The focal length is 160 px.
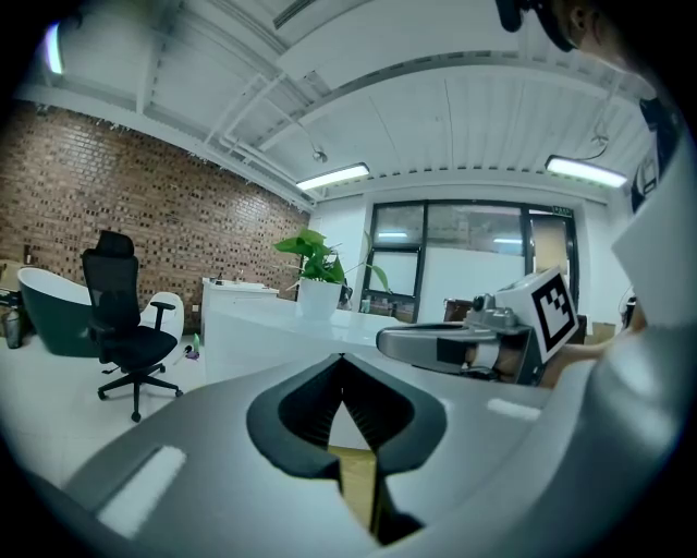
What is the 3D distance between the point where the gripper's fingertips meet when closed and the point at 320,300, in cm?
24.4

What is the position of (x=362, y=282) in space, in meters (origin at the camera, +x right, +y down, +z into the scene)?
(0.308, 0.113, 2.895)

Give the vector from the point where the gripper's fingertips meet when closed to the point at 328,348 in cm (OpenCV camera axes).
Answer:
(-3.7, 7.4, 16.8)

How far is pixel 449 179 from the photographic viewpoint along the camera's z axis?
6.415 ft

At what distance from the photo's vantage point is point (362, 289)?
290.8 cm

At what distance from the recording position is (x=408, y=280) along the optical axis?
255.1 centimetres

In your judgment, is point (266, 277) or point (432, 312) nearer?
point (432, 312)

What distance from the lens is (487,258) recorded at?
200.5 cm

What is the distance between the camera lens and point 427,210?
2.480m

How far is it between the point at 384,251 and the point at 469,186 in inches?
67.20

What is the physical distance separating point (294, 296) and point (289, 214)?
161.6 cm

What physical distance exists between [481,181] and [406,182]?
111.5cm

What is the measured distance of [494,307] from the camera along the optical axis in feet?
0.442

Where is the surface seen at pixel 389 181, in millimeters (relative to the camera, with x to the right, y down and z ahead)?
(738, -1573, 2455)

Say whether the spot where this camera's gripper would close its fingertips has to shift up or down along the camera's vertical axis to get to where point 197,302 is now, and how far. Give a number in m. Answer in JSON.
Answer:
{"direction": "down", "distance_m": 0.302}

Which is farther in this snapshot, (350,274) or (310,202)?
(310,202)

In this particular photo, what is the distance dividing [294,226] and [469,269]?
3197 millimetres

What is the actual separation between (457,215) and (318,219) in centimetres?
258.3

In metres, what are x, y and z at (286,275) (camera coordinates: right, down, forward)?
(-1.136, -0.025, 3.144)

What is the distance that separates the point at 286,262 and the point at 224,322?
296.7 cm

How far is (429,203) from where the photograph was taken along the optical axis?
246.8 cm

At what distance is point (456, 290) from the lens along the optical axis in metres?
2.198

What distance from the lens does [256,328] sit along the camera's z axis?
0.297 metres

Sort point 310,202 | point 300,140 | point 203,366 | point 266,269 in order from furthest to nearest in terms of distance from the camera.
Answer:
point 310,202 > point 266,269 > point 300,140 > point 203,366

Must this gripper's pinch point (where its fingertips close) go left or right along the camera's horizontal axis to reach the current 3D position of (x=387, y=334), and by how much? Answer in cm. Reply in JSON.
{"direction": "right", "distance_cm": 3.2}

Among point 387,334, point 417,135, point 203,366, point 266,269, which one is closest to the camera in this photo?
point 387,334

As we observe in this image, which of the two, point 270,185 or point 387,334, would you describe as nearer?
point 387,334
